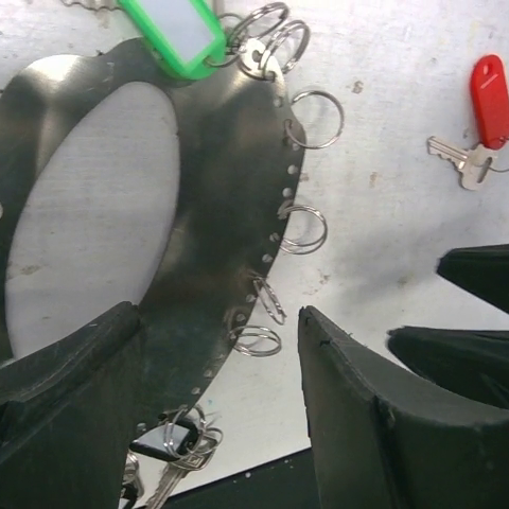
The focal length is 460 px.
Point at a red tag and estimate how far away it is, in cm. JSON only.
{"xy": [490, 95], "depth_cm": 22.4}
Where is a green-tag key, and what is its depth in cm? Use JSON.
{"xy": [178, 25], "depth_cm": 15.0}
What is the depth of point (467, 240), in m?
0.262
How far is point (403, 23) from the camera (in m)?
0.191
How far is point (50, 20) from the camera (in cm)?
13.4
